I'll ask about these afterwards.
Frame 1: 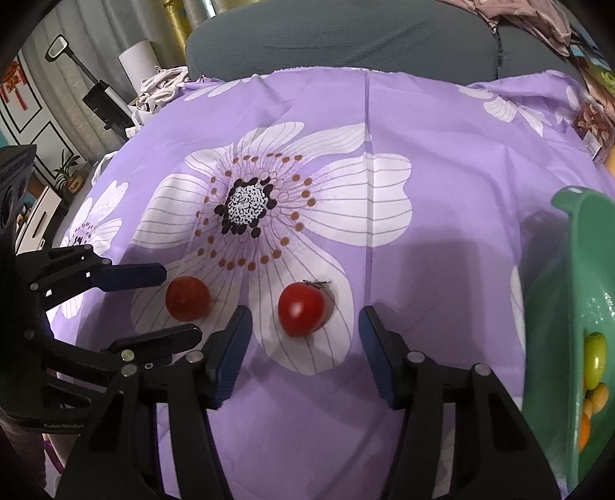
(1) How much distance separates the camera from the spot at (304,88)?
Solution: About 30.1 cm
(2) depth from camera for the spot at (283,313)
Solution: About 12.5 cm
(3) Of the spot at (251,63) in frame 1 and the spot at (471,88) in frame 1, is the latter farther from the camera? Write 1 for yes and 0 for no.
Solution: 0
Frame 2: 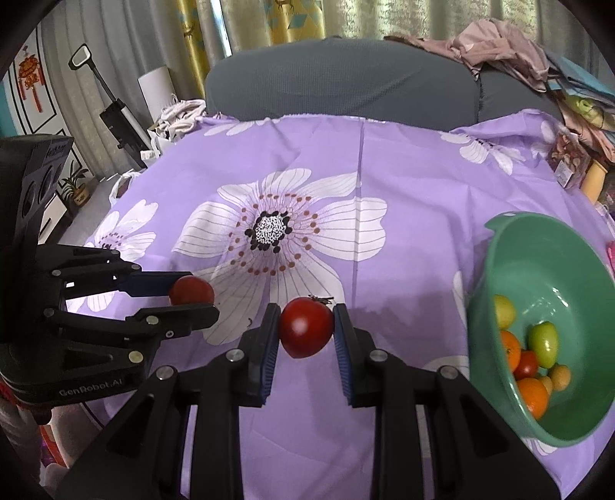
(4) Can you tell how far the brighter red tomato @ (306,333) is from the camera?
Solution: About 10.4 cm
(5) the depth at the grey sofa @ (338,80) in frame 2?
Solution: About 45.2 cm
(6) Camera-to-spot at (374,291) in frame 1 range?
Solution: About 13.0 cm
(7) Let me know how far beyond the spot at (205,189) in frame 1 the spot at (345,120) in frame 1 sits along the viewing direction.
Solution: About 3.4 cm
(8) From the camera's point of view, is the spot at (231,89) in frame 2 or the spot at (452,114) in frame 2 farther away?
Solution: The spot at (231,89) in frame 2
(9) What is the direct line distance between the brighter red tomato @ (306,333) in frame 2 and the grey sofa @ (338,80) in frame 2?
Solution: About 56.7 cm
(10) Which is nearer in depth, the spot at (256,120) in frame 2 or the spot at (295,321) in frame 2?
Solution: The spot at (295,321) in frame 2
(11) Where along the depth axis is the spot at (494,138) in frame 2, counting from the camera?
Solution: About 36.6 cm
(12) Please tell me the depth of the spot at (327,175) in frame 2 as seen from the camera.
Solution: About 30.0 cm
